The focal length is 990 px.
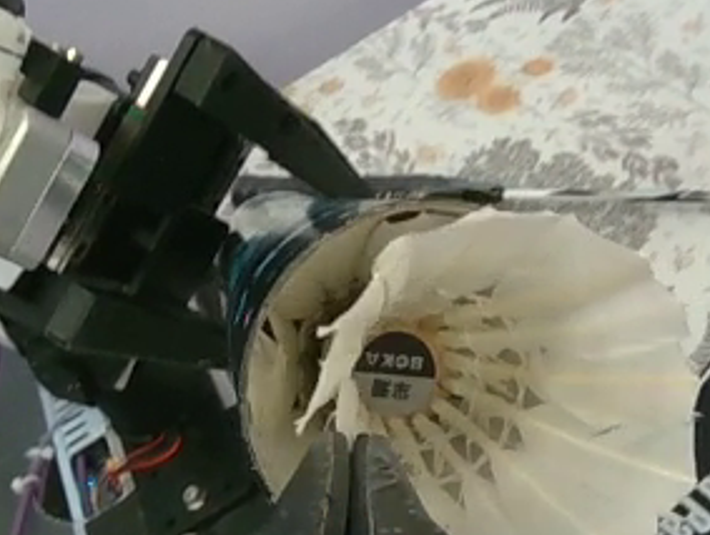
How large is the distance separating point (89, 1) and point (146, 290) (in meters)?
0.479

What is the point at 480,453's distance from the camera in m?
0.185

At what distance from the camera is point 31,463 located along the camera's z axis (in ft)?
2.142

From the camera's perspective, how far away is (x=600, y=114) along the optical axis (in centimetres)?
66.4

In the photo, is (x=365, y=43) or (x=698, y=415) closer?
(x=698, y=415)

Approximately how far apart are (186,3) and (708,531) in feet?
1.894

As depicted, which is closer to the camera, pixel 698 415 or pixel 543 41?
pixel 698 415

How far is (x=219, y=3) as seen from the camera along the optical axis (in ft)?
2.684

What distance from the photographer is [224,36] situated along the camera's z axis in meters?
0.839

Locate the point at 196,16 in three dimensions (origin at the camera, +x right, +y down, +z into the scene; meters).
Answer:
(-0.129, -0.204, 0.818)

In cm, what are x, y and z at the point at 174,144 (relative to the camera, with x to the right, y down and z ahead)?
(-6.2, -4.2, 34.2)

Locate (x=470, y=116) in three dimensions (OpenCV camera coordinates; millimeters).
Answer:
(83, -107, 714)

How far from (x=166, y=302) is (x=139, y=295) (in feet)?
0.104

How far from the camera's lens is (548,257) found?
6.84 inches

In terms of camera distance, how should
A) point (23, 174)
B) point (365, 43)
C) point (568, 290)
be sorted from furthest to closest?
point (365, 43)
point (23, 174)
point (568, 290)

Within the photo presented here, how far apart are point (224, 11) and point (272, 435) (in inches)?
27.79

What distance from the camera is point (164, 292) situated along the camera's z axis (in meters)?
0.378

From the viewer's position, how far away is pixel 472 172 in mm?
676

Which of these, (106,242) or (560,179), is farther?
(560,179)

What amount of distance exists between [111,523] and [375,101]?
1.220ft

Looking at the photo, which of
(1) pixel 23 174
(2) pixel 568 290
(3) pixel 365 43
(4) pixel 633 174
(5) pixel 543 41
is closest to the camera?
(2) pixel 568 290

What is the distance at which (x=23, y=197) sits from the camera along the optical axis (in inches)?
10.73

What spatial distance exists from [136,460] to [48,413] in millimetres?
104
